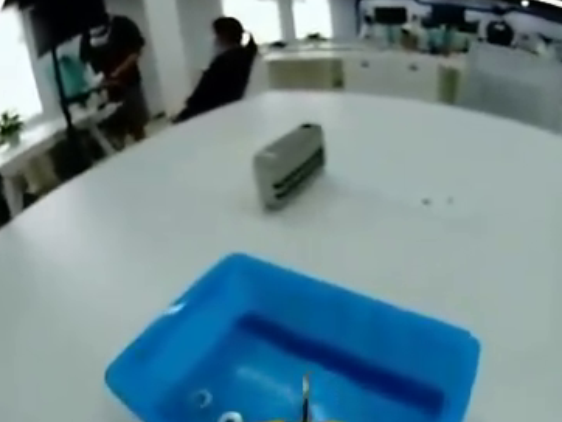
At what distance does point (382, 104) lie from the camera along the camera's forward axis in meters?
0.779

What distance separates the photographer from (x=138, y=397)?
134mm

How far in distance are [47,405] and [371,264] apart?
0.989ft

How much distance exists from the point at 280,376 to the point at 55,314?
24.5 cm

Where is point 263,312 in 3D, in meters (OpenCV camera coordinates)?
(-0.013, 0.072, 0.227)

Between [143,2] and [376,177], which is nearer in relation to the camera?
[376,177]

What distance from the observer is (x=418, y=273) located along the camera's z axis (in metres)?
0.258

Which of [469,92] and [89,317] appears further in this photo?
[469,92]

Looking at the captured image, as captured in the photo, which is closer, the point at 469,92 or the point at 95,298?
the point at 95,298

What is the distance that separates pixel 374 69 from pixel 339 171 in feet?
7.262

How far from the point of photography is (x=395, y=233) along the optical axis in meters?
0.311

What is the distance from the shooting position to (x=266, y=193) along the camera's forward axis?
0.365 metres

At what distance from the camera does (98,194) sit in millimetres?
514

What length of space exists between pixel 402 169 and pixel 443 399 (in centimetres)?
33.6

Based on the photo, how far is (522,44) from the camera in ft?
11.023

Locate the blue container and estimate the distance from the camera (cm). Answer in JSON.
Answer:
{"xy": [297, 360], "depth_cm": 19.8}

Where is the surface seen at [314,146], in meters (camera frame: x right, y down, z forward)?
(0.040, -0.080, 0.402)

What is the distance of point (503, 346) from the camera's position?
180 millimetres
